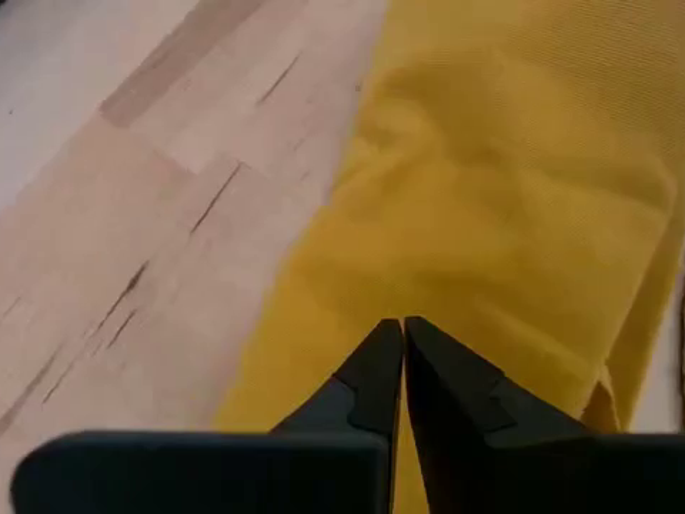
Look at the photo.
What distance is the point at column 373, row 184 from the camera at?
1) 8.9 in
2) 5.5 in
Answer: 2
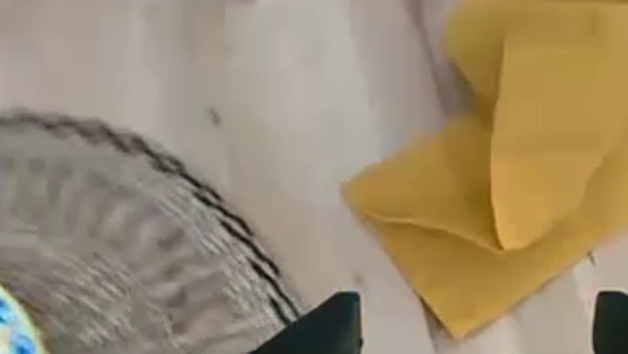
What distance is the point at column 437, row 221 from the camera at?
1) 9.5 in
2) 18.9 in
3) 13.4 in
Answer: 3
